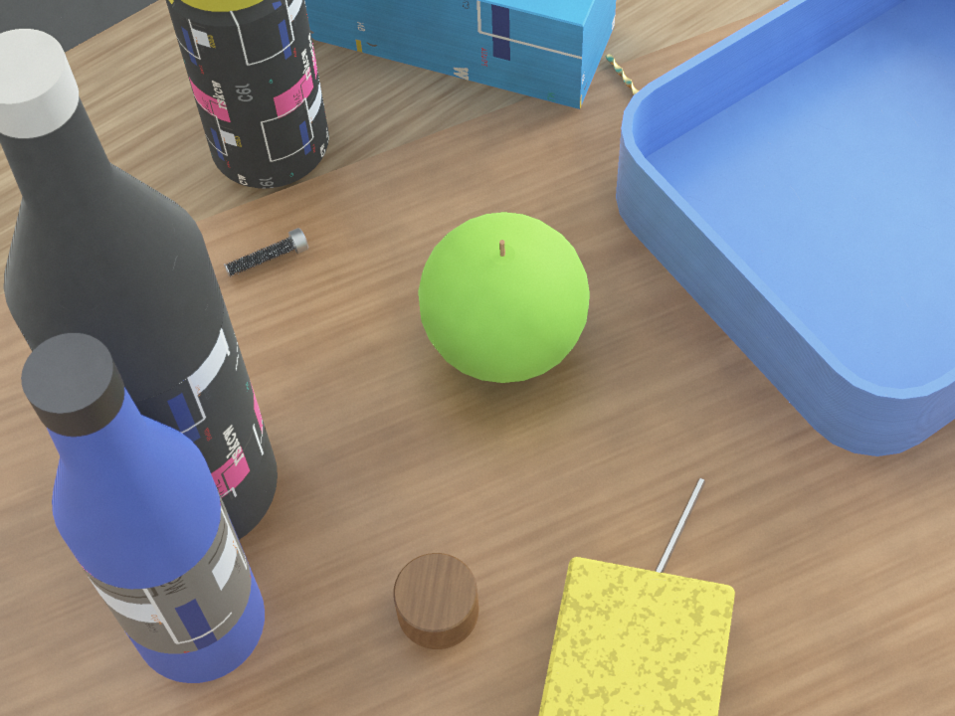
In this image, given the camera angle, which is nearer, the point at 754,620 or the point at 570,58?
the point at 754,620

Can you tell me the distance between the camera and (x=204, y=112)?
2.558 ft

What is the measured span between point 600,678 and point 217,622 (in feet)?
0.530

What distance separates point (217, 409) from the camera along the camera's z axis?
2.068ft

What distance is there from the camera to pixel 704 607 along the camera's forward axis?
2.172ft

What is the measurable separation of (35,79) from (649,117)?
390mm

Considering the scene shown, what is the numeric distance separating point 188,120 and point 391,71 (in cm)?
11.5

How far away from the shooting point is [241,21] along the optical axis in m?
0.708

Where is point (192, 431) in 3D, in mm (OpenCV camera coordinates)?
(-115, 30, 626)

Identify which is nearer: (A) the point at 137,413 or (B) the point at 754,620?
(A) the point at 137,413

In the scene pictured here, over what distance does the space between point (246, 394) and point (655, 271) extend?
23.8 cm

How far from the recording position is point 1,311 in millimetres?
791

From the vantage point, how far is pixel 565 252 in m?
0.722

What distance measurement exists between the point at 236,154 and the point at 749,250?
0.268 metres

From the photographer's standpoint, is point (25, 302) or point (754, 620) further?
point (754, 620)

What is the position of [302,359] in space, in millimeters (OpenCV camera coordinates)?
(-87, 1, 772)

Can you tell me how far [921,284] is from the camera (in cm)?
77.9

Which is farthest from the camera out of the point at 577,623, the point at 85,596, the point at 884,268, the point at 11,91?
the point at 884,268

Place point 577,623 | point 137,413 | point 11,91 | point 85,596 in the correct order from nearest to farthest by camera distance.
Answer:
point 11,91, point 137,413, point 577,623, point 85,596

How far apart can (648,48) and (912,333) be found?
22.4 cm

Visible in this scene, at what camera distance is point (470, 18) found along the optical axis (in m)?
0.812

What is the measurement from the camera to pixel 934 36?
0.859 meters

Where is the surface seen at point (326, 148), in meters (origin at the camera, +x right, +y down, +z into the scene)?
(-0.081, -0.112, 0.829)
